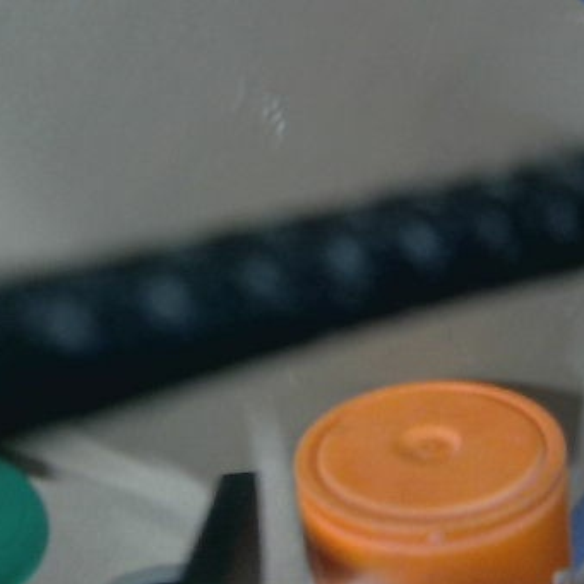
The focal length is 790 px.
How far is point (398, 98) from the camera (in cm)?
14.6
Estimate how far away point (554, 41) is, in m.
0.145
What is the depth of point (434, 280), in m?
0.156
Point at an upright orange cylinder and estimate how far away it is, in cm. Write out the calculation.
Pixel: (434, 492)
Endpoints: (297, 504), (569, 504)
Size in pixels = 569 − 297 = 272 px
Actual size ≈ 4.6 cm
Distance from the camera = focal length × actual size ÷ size in pixels = 790 × 4.6 ÷ 272 = 13.4 cm
